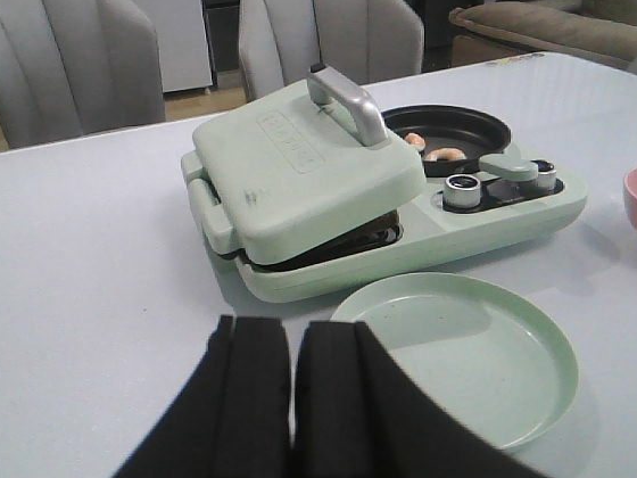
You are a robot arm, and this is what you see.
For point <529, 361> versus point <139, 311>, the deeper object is point <139, 311>.
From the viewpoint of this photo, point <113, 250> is 60 centimetres away.
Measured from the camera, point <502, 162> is 52 centimetres away.
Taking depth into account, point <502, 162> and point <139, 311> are 36 centimetres apart.
